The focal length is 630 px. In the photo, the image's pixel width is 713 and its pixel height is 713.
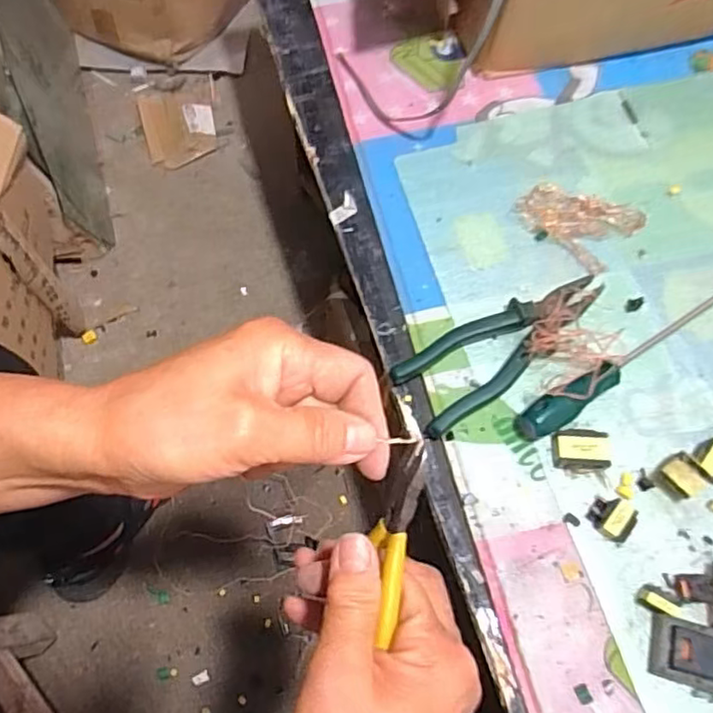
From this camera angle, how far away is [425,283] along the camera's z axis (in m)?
0.596

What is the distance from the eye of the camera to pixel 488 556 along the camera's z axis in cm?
49.7

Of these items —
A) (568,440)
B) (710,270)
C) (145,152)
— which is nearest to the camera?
(568,440)

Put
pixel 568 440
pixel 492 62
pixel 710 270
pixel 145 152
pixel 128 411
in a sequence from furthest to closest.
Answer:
1. pixel 145 152
2. pixel 492 62
3. pixel 710 270
4. pixel 568 440
5. pixel 128 411

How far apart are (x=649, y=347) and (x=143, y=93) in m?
0.920

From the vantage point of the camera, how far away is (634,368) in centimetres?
56.1

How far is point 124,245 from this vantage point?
0.945 metres

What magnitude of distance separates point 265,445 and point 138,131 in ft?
3.174

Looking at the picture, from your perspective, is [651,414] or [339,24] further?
[339,24]

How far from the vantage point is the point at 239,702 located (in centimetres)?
68.9

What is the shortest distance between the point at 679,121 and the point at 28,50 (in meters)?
0.834

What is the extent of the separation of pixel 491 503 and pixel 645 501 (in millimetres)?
118

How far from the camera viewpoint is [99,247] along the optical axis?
91.0cm

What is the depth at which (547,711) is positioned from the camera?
451 millimetres

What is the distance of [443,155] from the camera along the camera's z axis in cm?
65.7

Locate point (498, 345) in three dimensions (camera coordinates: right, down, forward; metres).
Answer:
(0.123, -0.009, 0.570)

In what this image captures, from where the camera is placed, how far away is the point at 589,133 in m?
0.675

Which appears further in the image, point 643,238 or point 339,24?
point 339,24

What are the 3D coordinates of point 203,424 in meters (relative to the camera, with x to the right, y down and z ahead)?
(-0.056, 0.025, 0.226)

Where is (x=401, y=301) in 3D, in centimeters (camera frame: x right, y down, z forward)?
(4.0, -5.0, 59.1)

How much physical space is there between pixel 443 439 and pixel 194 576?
1.286 ft

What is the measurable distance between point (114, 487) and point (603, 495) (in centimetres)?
39.3

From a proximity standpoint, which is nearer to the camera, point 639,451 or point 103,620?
point 639,451
